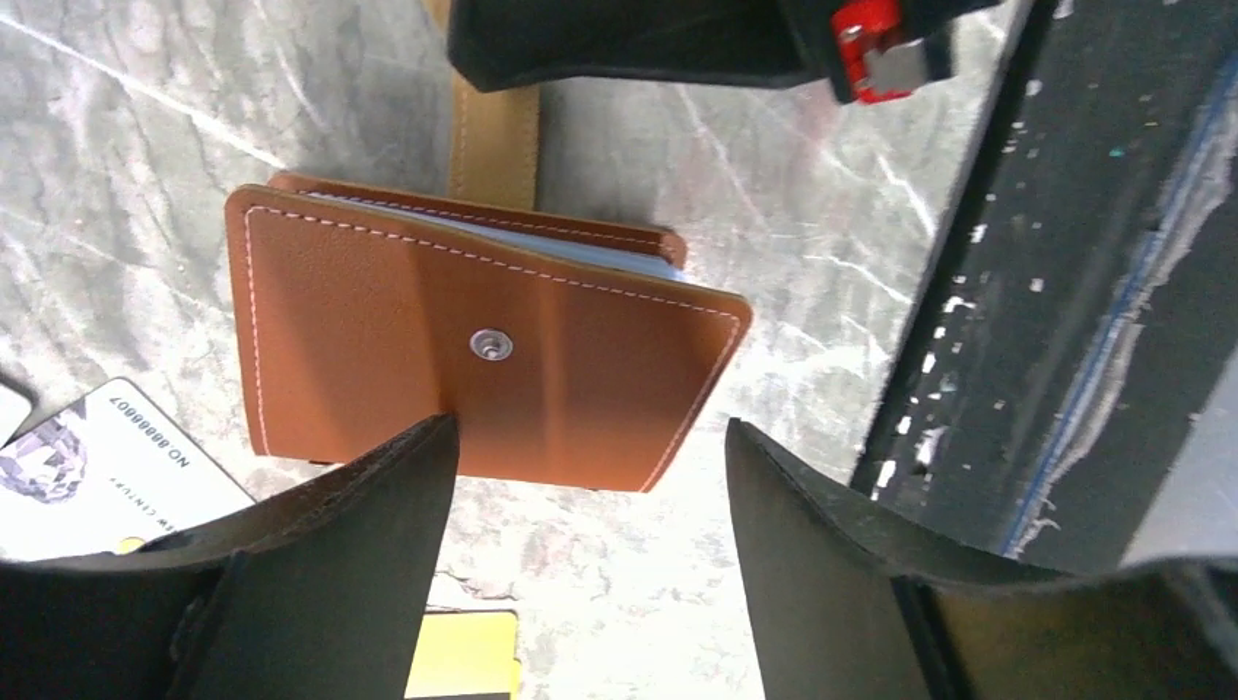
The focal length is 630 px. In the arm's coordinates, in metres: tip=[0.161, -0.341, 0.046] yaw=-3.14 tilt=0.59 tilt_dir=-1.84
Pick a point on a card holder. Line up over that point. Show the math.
Card holder: pixel (410, 320)
Going straight down, the gripper lands at: (589, 419)
Offset right in the picture ≈ -0.038 m
Offset up in the picture ≈ 0.028 m
Picture right, in the arm's axes = (cos(yaw), sin(yaw)) = (cos(-3.14), sin(-3.14)) = (-1.000, -0.002)
Picture up, in the arm's axes = (-sin(yaw), cos(yaw)) = (0.002, -1.000)
Move = offset right × picture right + offset up × picture up = -0.038 × (-1.000, -0.002) + 0.028 × (0.002, -1.000) = (0.038, -0.028) m
New position = tip + move = (0.161, -0.341) + (0.038, -0.028) = (0.199, -0.369) m
Length of the move = √(0.038² + (-0.028)²) = 0.047 m
Lined up already (within 0.02 m)? 0.047 ≥ 0.02, so no
